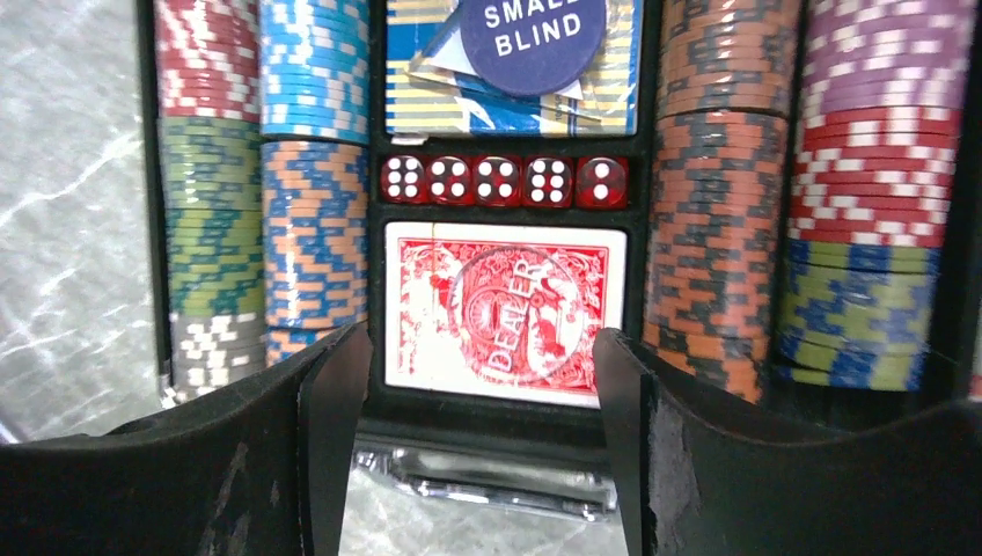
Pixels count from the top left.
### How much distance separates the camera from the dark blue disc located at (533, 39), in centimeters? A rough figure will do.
Roughly 16 centimeters

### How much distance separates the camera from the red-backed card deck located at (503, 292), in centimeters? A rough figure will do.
Roughly 19 centimeters

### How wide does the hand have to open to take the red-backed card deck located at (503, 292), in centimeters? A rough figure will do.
Roughly 9 centimeters

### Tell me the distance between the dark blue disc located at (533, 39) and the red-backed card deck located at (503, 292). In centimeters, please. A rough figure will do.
Roughly 9 centimeters

